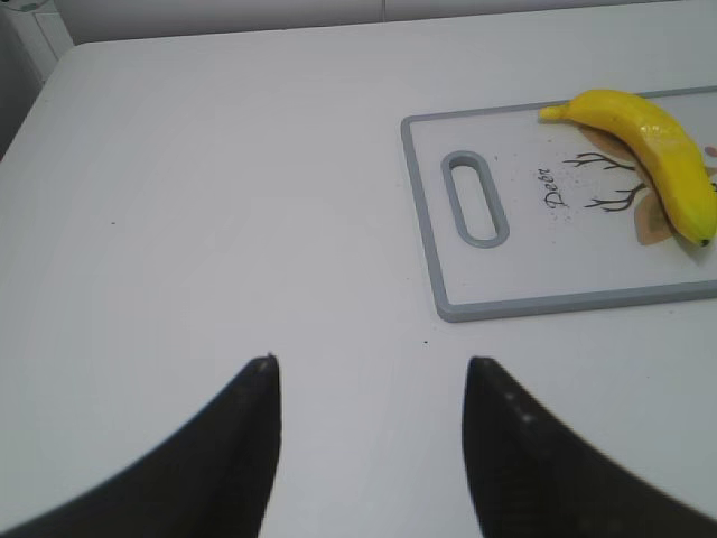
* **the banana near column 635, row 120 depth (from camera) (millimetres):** 460
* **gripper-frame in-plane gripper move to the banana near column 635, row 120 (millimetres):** 223 right, 15 up
